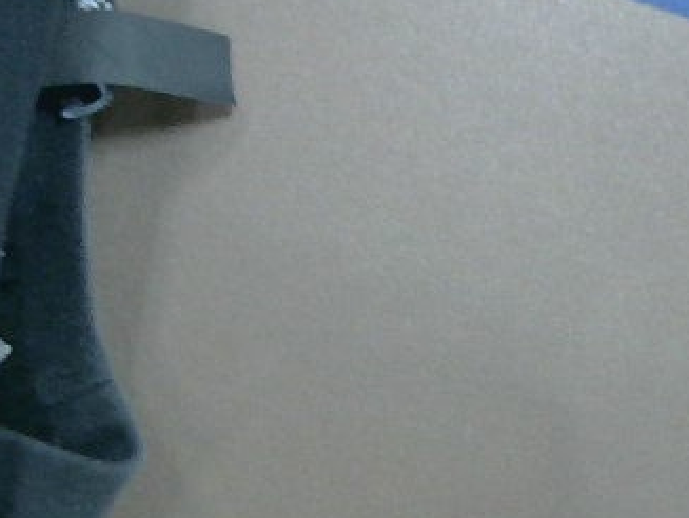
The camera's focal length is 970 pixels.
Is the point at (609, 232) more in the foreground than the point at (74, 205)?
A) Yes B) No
B
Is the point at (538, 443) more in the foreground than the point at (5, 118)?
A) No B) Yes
A
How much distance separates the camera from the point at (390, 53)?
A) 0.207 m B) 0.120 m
A
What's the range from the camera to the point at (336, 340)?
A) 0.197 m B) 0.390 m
A
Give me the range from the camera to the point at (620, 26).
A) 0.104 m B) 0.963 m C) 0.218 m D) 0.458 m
C
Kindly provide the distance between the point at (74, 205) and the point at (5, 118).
0.020 m.
